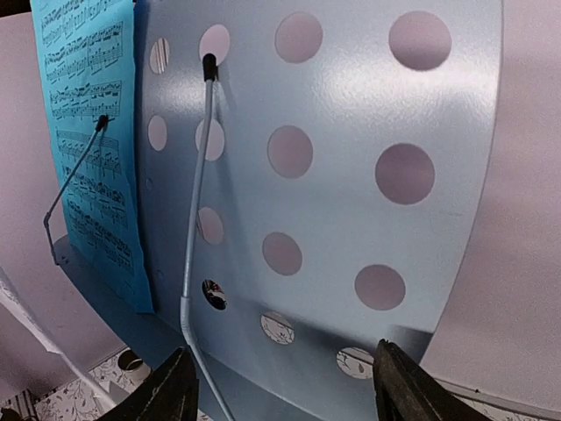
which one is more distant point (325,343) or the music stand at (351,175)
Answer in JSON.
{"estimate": "point (325,343)"}
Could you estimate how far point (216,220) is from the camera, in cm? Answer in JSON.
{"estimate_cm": 14.1}
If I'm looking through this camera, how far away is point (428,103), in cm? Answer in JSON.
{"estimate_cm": 7.7}
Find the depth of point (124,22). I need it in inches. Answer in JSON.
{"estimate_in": 5.6}
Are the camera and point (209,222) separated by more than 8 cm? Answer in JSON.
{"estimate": true}
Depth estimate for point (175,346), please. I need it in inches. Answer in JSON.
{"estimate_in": 7.5}
